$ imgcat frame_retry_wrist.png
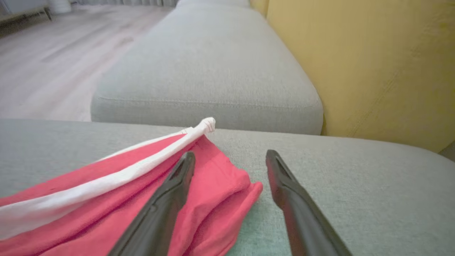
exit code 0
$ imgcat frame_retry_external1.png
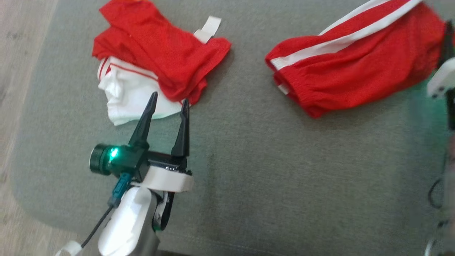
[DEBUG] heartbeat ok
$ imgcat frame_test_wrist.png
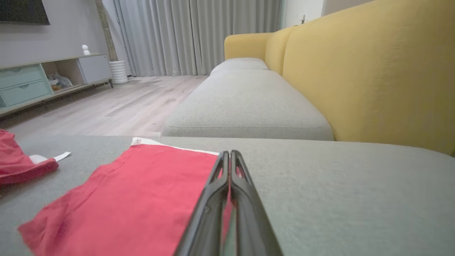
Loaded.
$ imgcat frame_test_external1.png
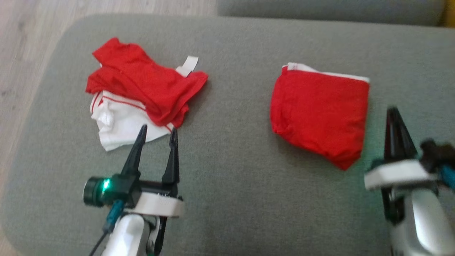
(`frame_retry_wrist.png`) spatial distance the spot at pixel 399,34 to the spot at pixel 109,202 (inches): 18
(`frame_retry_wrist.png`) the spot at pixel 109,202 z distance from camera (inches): 6
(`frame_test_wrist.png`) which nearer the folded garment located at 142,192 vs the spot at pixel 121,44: folded garment located at 142,192
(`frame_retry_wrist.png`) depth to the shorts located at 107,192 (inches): 6
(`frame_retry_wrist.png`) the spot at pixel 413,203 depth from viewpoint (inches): 7
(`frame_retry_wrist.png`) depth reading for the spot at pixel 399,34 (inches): 11
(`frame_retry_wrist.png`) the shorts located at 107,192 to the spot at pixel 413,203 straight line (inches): 13
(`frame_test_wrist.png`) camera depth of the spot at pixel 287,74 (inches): 49
